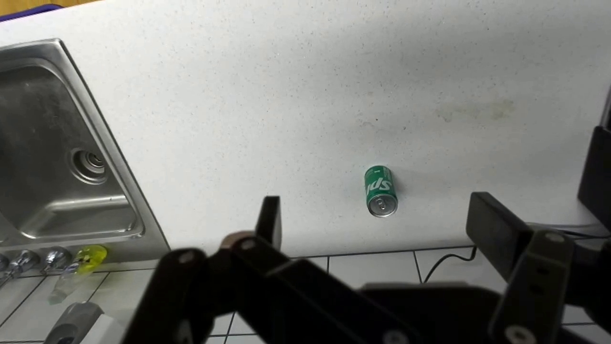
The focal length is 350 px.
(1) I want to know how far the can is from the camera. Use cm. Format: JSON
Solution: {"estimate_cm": 63.5}
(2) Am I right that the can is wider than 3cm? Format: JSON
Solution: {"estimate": true}
